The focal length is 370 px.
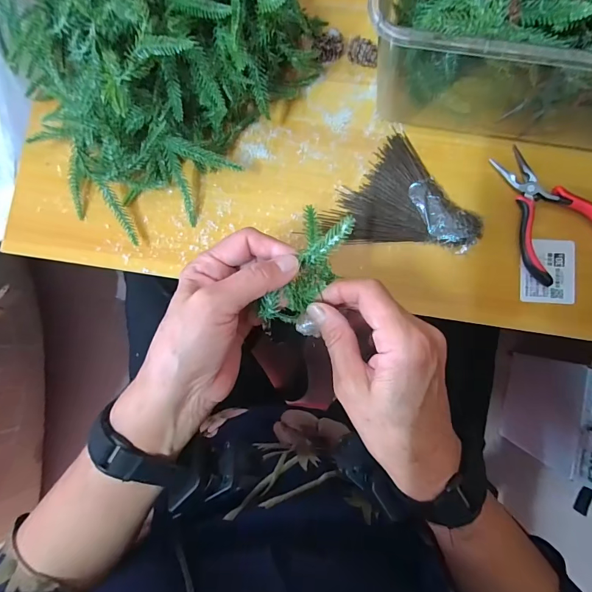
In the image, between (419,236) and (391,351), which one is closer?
(391,351)

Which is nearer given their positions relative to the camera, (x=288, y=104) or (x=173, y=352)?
(x=173, y=352)

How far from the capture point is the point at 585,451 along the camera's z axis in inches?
21.68

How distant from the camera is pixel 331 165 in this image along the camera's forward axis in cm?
35.6

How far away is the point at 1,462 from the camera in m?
0.645

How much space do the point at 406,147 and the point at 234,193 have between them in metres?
0.172

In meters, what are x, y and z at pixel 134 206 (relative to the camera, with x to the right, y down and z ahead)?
(-0.160, -0.090, 0.369)

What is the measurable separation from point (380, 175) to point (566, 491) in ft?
2.819

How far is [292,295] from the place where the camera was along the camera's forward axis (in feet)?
0.808

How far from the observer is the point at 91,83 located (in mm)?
301

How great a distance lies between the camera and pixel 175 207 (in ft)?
1.197

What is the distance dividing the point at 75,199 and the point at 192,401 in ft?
0.859

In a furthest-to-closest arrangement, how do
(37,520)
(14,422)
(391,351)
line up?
(14,422) → (37,520) → (391,351)

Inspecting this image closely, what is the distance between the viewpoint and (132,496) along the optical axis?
244 mm

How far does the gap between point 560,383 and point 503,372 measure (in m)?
0.156

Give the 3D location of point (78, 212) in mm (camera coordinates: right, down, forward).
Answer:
(-215, -84, 370)

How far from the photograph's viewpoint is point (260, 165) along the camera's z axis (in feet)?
1.185

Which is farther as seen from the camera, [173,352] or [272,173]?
[272,173]

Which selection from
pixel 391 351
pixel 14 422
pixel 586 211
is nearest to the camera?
pixel 391 351

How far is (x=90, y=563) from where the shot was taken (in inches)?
9.45

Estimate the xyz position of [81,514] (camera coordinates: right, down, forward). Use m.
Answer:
(-0.133, 0.135, 0.239)

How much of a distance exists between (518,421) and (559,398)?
126 millimetres

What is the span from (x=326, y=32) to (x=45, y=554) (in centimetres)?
46.0
